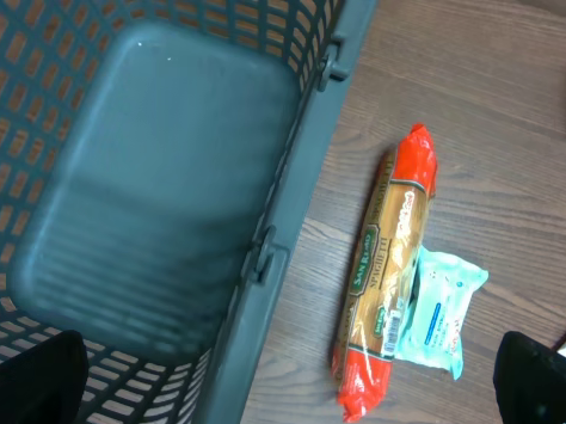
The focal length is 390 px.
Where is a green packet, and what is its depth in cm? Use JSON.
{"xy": [448, 278], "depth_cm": 42.4}
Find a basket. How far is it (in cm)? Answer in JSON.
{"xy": [120, 123], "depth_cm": 44.1}
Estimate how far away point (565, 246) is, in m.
0.47
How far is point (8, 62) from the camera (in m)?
0.30
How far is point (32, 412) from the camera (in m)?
0.08
